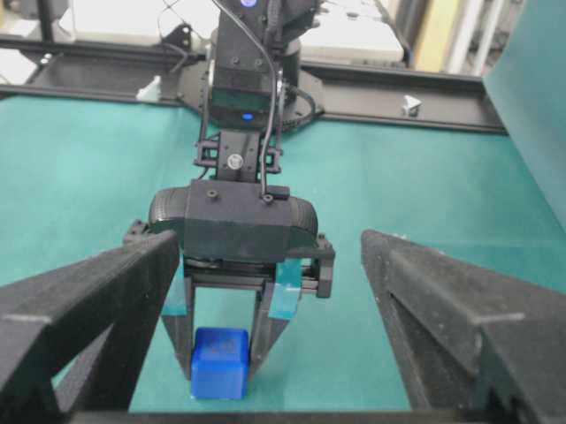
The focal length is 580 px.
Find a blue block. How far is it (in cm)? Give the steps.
Position in the image: (218, 362)
Edge pixels: (220, 328), (220, 398)
Apparent span = 398 - 328 = 70 px
Real span ≈ 5.0 cm
Depth = focal length · real span / apparent span = 580 · 5.0 / 70 = 41.4 cm
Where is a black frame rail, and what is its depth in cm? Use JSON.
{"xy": [380, 89], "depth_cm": 84.0}
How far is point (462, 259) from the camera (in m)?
0.59
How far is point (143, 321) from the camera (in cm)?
13.4
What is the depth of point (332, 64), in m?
0.86
